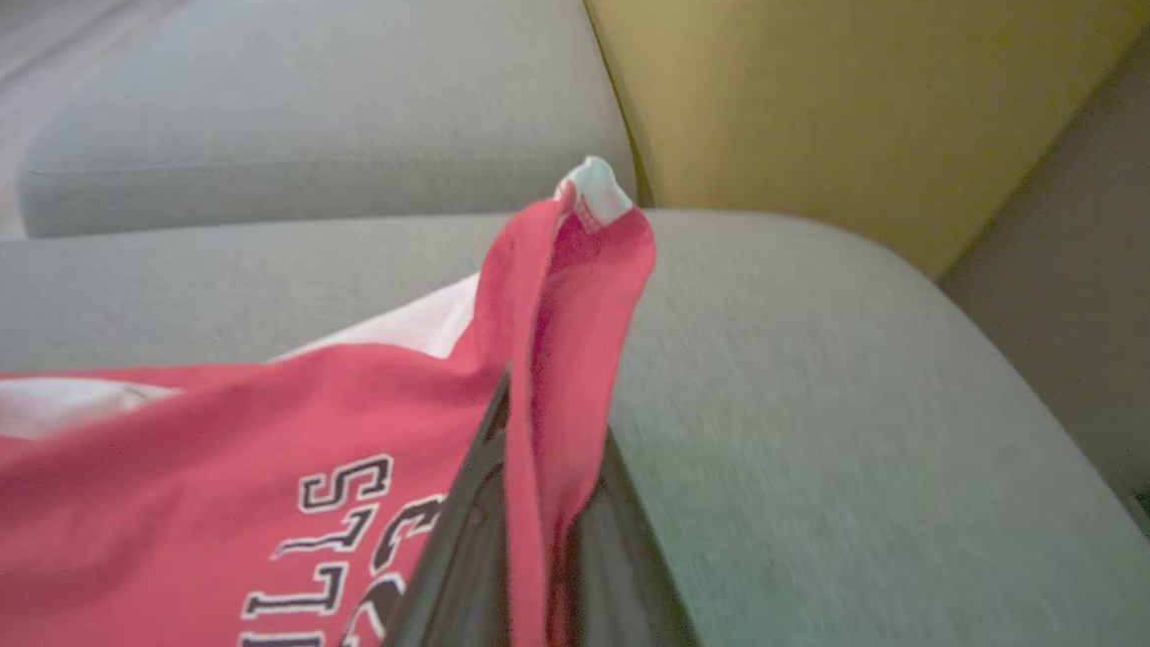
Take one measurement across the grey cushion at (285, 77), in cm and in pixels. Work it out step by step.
Real size ≈ 50.6 cm
Edges: (87, 88), (601, 60)
Size in pixels = √((601 - 87)² + (88 - 60)²) = 515 px
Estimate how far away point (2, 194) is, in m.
0.941
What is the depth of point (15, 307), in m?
0.225
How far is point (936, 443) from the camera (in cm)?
19.7
